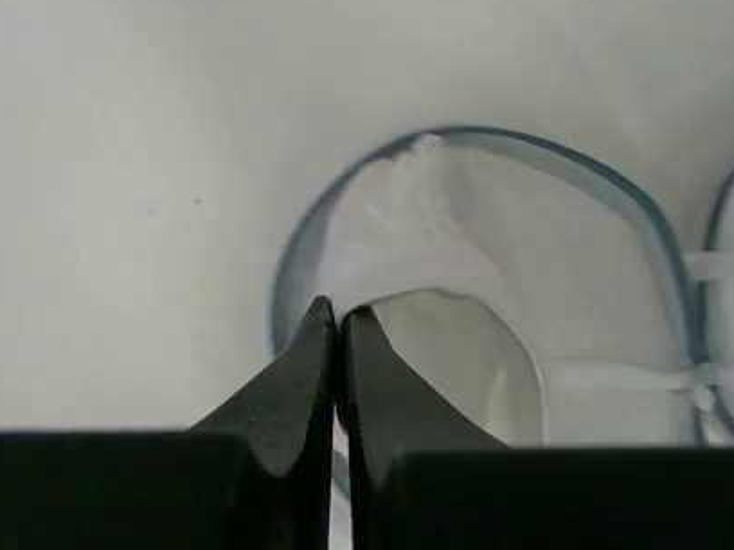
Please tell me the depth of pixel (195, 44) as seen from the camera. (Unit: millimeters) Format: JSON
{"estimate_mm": 376}

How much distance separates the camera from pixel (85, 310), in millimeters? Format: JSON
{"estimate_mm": 383}

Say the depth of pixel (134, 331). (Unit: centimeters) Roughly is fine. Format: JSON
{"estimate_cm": 37}

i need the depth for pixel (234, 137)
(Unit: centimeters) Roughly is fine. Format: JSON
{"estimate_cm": 36}

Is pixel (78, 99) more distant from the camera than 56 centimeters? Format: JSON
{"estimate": false}

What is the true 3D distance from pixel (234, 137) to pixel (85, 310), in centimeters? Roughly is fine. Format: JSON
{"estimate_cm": 13}

